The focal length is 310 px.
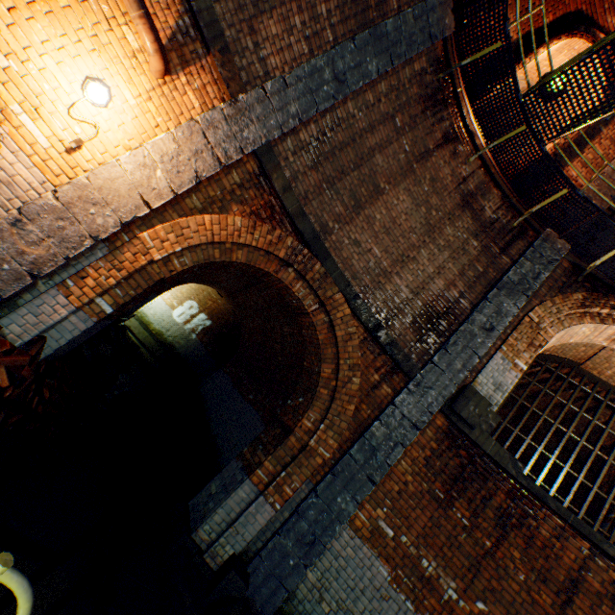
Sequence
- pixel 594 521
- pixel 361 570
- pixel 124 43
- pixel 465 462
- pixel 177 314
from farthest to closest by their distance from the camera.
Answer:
pixel 177 314 → pixel 594 521 → pixel 465 462 → pixel 361 570 → pixel 124 43

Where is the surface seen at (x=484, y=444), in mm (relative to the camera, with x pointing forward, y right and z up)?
(5410, 3119, -2409)

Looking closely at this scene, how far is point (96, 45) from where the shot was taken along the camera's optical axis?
11.0 ft

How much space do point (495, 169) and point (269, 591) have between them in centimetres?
928

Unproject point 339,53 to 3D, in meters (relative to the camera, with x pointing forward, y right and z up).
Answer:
(4.93, 0.52, 4.07)

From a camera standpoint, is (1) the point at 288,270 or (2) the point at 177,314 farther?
(2) the point at 177,314

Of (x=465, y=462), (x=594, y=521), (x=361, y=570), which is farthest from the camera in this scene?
(x=594, y=521)

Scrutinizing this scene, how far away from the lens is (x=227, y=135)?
4316mm

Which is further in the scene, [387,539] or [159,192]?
[387,539]

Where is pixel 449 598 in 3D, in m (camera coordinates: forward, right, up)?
(4.54, 2.09, -4.29)

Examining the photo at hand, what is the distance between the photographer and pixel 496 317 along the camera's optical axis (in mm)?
6289

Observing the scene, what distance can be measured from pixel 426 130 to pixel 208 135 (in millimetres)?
4765

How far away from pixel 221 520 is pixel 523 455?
45.4ft

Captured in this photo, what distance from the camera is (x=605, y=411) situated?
8969 millimetres

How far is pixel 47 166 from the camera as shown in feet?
11.4

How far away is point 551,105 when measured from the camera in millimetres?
5848

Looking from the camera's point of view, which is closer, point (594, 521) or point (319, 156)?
point (319, 156)

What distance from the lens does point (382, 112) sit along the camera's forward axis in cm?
593

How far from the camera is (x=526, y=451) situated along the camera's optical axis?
1302 cm

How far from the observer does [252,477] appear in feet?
16.2

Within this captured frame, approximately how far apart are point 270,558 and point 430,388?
3.73 metres

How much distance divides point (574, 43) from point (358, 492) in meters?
11.2

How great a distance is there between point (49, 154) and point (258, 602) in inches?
249
